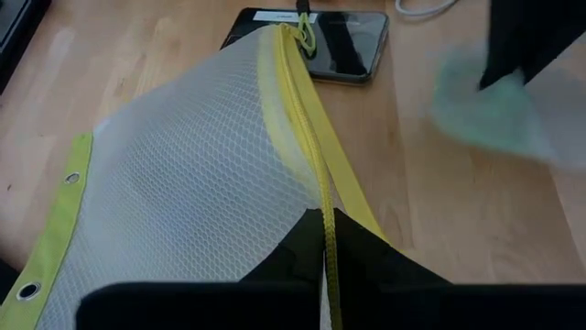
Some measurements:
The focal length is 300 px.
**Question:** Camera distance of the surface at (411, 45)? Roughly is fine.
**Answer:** Somewhere near 252 millimetres.

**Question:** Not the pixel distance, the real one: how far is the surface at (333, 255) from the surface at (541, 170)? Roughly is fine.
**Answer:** Straight line: 179 millimetres.

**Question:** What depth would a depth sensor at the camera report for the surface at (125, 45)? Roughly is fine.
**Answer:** 356 millimetres from the camera.

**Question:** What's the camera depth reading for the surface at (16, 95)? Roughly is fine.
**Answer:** I'd estimate 369 millimetres.

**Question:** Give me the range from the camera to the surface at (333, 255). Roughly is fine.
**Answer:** 88 millimetres from the camera.

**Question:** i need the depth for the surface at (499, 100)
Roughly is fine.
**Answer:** Estimated at 213 millimetres.

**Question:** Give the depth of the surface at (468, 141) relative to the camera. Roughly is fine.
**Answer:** Estimated at 207 millimetres.

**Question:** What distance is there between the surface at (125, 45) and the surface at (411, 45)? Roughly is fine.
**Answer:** 325 millimetres

